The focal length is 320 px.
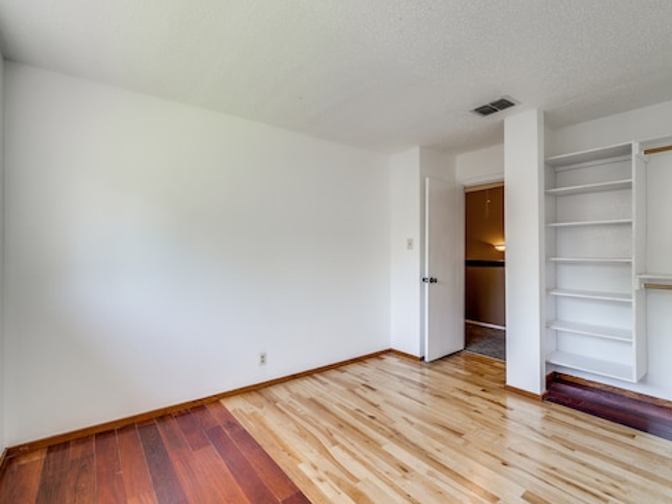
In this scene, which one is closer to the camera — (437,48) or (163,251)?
(437,48)

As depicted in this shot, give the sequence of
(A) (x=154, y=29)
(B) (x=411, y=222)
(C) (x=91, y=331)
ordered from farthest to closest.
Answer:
(B) (x=411, y=222)
(C) (x=91, y=331)
(A) (x=154, y=29)

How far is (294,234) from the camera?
10.4ft

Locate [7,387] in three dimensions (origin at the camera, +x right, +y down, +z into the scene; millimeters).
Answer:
(-2020, 831, 1817)

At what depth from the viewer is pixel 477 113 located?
292cm

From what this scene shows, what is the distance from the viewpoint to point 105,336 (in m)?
2.13

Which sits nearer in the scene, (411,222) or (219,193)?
(219,193)

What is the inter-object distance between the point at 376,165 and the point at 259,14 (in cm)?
252

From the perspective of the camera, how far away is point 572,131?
3269 millimetres

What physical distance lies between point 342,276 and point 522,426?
78.0 inches

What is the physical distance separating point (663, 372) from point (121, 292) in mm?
4293

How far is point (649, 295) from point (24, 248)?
4683mm

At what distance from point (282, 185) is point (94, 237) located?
1620mm

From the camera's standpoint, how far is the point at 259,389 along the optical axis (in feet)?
9.57

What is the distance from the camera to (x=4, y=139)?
1801mm

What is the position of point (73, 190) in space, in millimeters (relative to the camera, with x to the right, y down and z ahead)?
(-1768, -412, 2012)

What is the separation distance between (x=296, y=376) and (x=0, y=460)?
7.01 feet

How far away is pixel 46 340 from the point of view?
6.32ft

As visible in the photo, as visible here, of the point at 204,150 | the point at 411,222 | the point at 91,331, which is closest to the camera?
the point at 91,331

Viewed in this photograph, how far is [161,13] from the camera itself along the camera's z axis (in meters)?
1.55

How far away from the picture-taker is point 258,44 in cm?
183

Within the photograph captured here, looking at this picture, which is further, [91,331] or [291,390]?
[291,390]

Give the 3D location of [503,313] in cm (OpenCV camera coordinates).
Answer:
(266, 99, 548)
